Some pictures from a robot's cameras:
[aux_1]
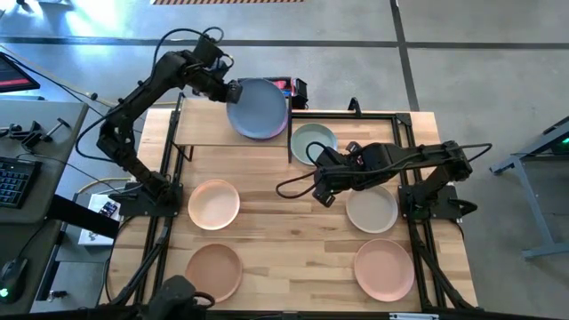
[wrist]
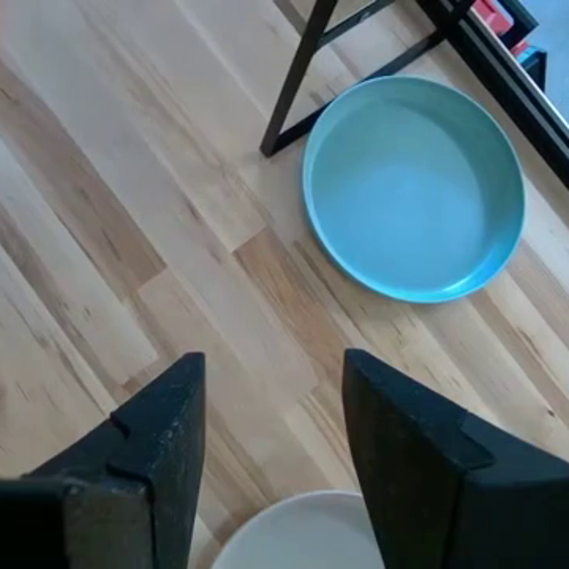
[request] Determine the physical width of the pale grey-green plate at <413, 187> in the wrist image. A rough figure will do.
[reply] 19 centimetres.
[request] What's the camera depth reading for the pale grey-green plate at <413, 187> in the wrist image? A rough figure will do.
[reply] 42 centimetres.
